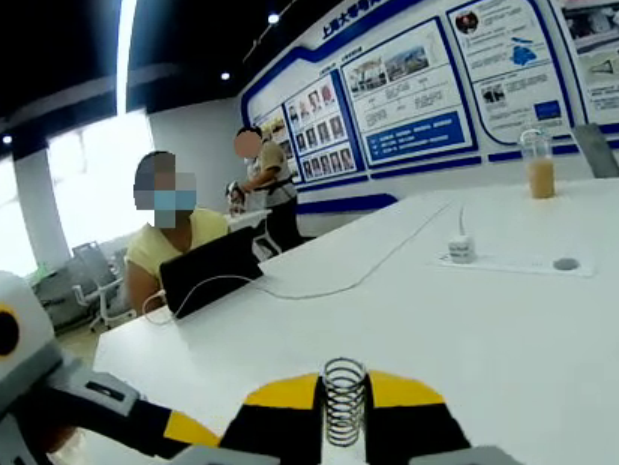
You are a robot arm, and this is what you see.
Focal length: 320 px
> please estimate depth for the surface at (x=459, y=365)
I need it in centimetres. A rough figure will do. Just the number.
25
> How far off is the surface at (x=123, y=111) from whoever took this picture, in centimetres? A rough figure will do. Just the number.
355
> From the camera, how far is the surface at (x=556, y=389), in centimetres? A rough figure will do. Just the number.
16
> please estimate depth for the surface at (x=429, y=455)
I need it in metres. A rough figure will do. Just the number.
0.05
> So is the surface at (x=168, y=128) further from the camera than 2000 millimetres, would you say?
yes
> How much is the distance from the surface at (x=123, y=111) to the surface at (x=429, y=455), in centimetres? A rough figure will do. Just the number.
467
